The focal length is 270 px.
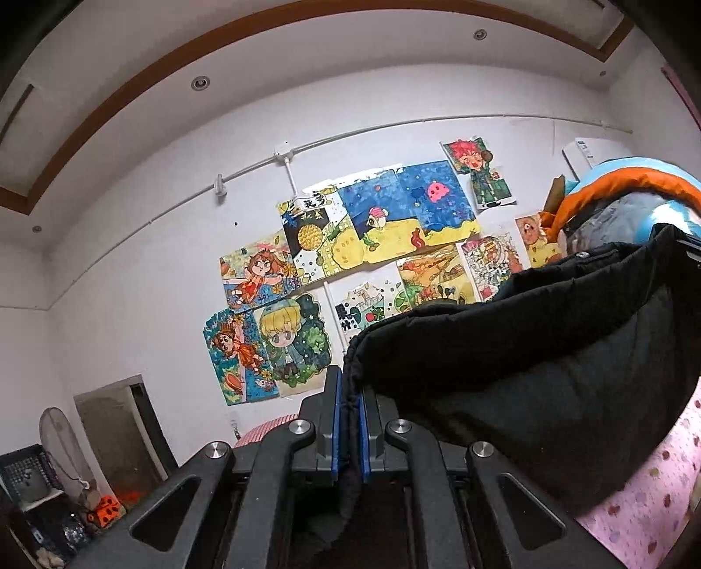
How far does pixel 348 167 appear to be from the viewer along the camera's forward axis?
1017 mm

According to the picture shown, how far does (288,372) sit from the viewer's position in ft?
3.206

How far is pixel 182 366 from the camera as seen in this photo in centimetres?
100.8

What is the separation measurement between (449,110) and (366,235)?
2.722 feet

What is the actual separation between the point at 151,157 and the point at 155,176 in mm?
179

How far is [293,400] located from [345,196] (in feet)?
2.657

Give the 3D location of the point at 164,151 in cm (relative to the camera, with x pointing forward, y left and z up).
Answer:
(109.3, 102.7, 86.3)

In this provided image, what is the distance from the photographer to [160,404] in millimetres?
1008

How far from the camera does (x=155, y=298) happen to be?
1.032 m

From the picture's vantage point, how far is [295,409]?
971 mm

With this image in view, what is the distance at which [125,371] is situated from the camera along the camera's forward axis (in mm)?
1029

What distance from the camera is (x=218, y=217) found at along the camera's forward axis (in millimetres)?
1033

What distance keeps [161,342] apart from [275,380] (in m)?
0.590

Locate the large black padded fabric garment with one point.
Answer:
[526,359]

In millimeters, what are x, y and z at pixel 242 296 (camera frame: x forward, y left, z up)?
(1002, 404, 29)
